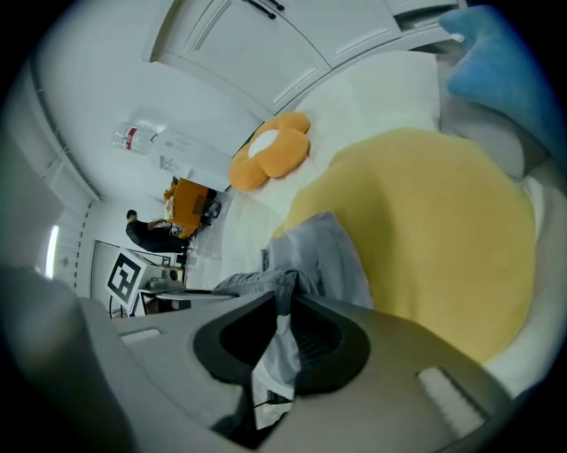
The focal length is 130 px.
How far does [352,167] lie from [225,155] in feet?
4.622

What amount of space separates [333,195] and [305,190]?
0.232ft

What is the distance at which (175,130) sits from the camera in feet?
2.701

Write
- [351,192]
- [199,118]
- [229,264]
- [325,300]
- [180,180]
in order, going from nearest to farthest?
[325,300] < [351,192] < [229,264] < [199,118] < [180,180]

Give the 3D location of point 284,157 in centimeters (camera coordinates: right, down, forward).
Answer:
(0.2, -15.7, 27.4)

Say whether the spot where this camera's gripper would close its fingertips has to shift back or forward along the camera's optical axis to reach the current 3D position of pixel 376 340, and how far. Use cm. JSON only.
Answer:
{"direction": "back", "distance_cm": 6.6}

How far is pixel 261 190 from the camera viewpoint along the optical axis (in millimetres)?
355

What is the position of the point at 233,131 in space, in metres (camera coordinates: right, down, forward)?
(-0.428, -0.834, 0.950)

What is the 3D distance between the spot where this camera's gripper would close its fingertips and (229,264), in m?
0.279

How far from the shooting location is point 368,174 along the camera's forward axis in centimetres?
13.1

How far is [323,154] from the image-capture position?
258 mm

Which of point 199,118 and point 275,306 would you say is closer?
point 275,306

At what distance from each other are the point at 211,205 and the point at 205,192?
25.6 cm

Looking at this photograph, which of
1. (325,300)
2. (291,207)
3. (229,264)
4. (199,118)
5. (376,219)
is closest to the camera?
(325,300)

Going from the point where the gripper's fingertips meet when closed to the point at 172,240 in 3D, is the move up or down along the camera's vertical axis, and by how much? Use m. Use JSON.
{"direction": "down", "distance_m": 0.147}

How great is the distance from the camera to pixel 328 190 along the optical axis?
0.592ft

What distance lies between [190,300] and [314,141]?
14.85 inches

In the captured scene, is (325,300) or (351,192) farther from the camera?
(351,192)

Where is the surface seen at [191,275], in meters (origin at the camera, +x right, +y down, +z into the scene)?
(-1.596, 0.802, 1.992)

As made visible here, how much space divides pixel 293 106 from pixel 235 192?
3.059 feet

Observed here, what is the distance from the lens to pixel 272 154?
28.1cm

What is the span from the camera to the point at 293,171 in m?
0.299

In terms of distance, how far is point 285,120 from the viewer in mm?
313

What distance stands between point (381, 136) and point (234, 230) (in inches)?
15.01

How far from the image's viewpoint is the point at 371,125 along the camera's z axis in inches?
7.13

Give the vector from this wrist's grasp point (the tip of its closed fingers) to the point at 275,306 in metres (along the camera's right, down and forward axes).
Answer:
(0.000, 0.010, -0.006)

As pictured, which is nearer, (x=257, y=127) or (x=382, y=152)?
(x=382, y=152)
